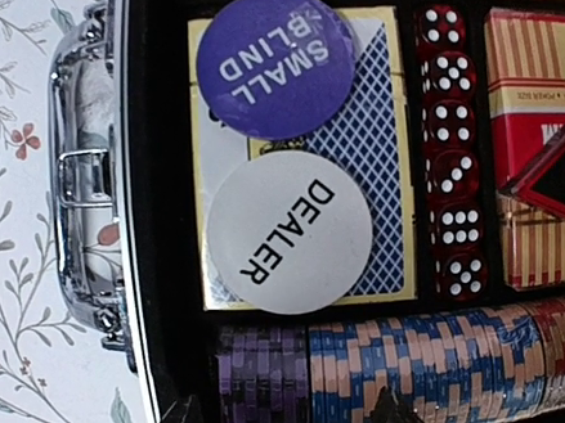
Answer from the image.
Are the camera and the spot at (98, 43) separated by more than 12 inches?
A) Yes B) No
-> B) No
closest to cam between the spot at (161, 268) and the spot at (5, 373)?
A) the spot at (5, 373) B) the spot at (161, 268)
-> B) the spot at (161, 268)
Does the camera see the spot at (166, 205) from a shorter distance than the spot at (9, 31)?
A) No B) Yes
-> B) Yes
